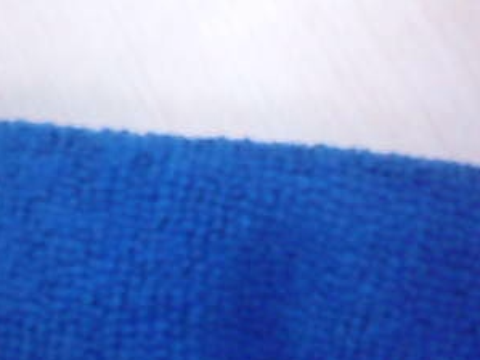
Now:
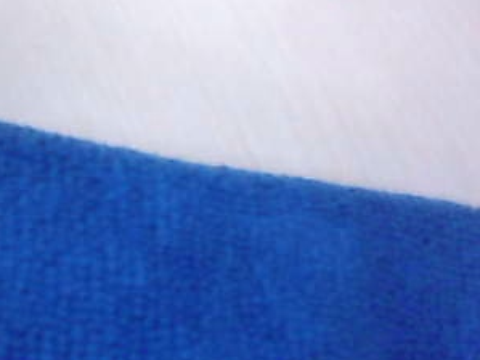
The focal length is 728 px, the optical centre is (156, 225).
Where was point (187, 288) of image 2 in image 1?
moved
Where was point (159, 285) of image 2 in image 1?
moved
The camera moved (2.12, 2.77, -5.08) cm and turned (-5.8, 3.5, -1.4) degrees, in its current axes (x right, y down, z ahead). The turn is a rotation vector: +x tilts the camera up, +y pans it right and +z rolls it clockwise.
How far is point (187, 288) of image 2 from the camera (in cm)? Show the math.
Match in image 1: it moved, so can't triangulate
Estimated depth ≈ 11.6 cm
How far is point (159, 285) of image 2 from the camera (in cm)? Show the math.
Match in image 1: it moved, so can't triangulate
Estimated depth ≈ 11.4 cm
